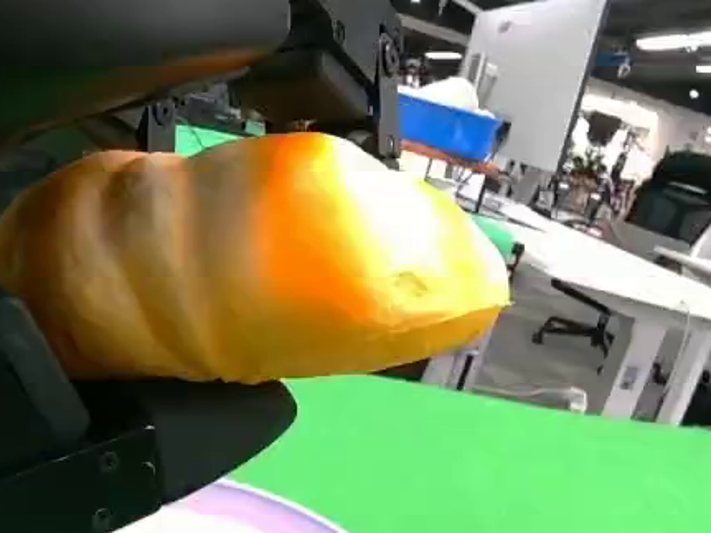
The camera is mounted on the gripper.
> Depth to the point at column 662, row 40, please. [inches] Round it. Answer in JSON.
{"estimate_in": 214}
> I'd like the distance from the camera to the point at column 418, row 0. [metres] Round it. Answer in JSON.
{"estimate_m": 5.83}
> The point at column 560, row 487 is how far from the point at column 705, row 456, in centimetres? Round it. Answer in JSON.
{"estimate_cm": 21}
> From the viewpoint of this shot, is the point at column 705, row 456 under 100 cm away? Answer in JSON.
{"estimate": true}
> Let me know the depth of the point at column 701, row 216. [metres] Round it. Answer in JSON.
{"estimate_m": 3.18}
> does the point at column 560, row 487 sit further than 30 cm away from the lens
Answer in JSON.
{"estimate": true}
